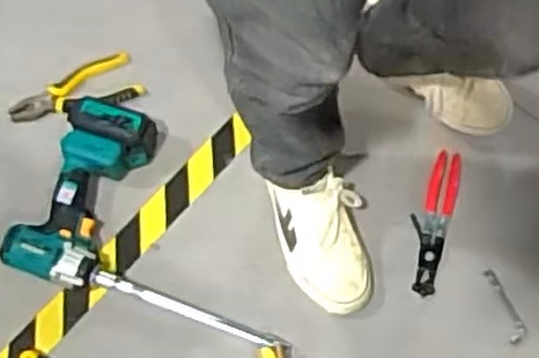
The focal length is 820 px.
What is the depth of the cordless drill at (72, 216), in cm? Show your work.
Edge pixels: (122, 104), (41, 279)
True size ≈ 26.5 cm
Size in pixels = √((122 - 41)² + (279 - 104)²) = 193 px
Distance from the camera = focal length · true size / size in pixels = 820 · 26.5 / 193 = 112.6 cm
